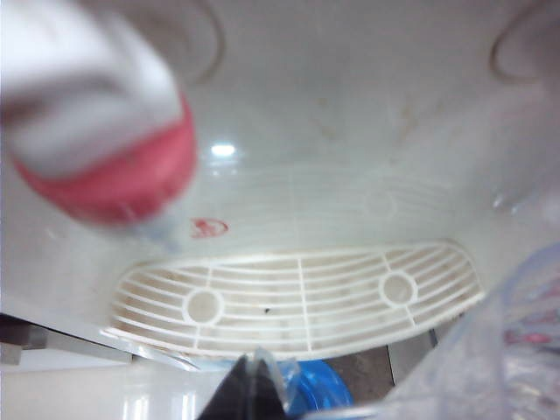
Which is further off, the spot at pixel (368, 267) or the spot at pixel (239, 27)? The spot at pixel (368, 267)
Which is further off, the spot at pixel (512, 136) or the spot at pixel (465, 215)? The spot at pixel (465, 215)
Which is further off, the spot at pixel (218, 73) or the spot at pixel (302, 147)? The spot at pixel (302, 147)
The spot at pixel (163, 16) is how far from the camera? 89 millimetres
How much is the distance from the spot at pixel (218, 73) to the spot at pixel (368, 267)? 184 millimetres
